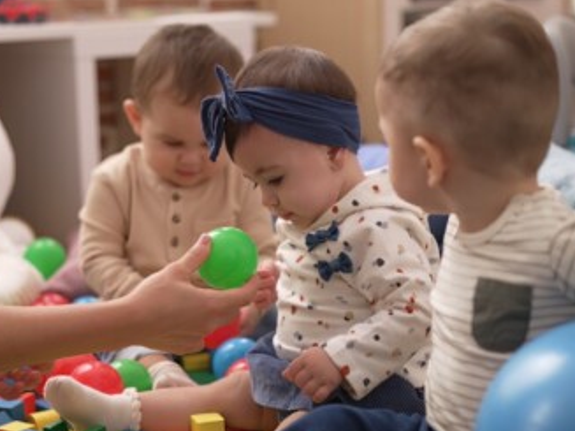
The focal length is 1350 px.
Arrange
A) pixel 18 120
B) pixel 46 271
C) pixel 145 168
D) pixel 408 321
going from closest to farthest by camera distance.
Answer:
pixel 408 321
pixel 145 168
pixel 46 271
pixel 18 120

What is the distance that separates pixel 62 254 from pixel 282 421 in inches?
59.5

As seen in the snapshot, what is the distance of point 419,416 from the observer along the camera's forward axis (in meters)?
1.84

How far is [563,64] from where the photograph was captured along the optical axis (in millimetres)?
3693

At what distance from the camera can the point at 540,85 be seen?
1581 mm

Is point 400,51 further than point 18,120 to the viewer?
No

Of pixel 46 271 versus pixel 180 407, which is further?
pixel 46 271

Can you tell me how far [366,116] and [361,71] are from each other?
237 millimetres

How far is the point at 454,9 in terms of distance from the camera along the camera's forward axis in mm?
1614

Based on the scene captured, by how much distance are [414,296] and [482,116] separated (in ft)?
1.64

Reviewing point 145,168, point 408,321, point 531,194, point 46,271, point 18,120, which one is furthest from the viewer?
point 18,120

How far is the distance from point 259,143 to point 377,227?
22 centimetres

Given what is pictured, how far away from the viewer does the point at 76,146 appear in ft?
13.6

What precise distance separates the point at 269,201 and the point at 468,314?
54 cm

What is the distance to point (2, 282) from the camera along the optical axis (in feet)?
10.5

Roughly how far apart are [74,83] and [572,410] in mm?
2966

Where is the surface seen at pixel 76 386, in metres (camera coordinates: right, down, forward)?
(-0.34, 0.27, 2.15)

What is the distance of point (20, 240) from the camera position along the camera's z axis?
3845mm

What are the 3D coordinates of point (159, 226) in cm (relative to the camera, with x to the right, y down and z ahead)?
(-27, 2, 283)

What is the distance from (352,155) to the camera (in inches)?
84.2

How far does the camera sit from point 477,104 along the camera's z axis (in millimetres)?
1566

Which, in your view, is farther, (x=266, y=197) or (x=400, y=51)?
(x=266, y=197)

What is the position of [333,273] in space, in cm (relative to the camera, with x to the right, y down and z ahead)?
(7, 9, 208)
